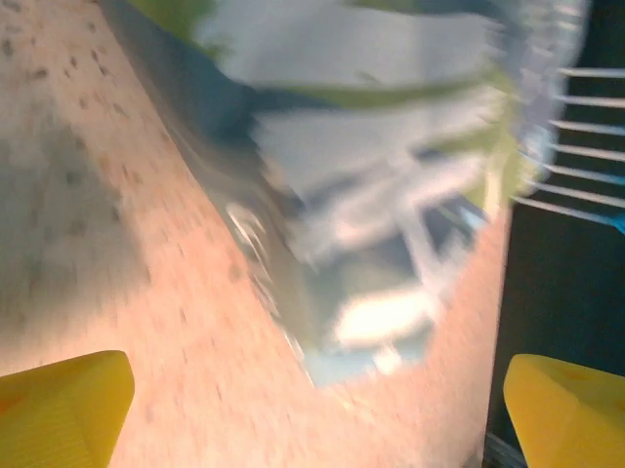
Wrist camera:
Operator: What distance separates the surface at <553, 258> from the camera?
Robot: 33.4cm
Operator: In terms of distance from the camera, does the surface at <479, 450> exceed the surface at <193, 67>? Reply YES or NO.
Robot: YES
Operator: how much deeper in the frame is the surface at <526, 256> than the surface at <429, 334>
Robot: 18.7cm
